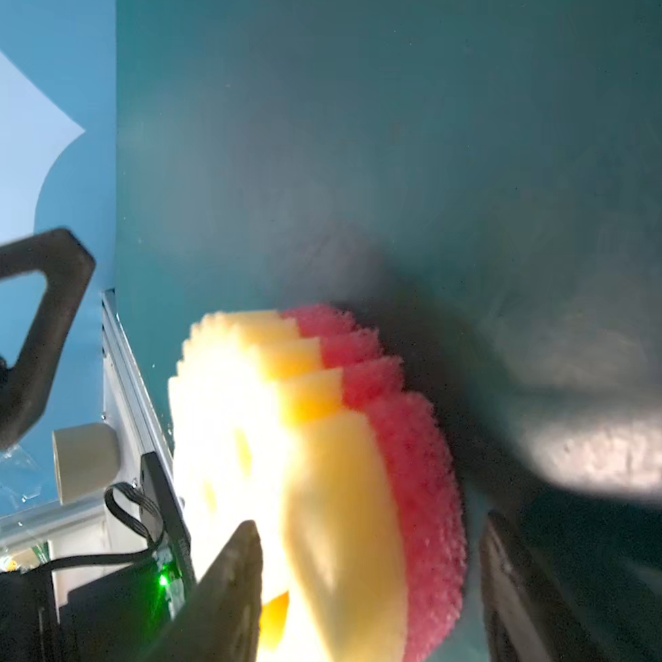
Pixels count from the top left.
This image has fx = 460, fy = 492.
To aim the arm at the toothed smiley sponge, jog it 0.4 in left and 0.7 in up.
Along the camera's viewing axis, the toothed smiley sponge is 3.6 in out.
